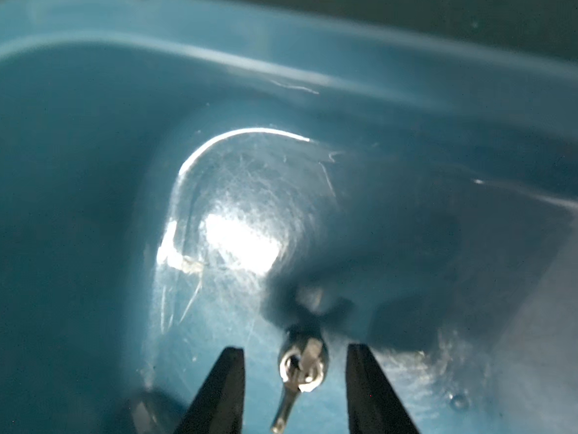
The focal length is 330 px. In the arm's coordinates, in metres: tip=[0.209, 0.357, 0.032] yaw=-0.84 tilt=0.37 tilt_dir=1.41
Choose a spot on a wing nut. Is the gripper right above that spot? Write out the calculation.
Wing nut: pixel (301, 367)
Where the gripper would land: (300, 335)
Offset right in the picture: about 0.001 m
Offset up in the picture: about -0.010 m
Picture right, in the arm's axes = (cos(yaw), sin(yaw)) = (cos(-0.84), sin(-0.84)) = (0.667, -0.745)
Picture up, in the arm's axes = (-sin(yaw), cos(yaw)) = (0.745, 0.667)
Move = offset right * picture right + offset up * picture up = 0.001 * (0.667, -0.745) + (-0.010) * (0.745, 0.667) = (-0.007, -0.007) m
Target = tip + move = (0.209, 0.357) + (-0.007, -0.007) = (0.202, 0.350) m
Length of the move = sqrt((-0.007)^2 + (-0.007)^2) = 0.010 m
Lined up (within 0.02 m)? 0.010 < 0.02, so yes
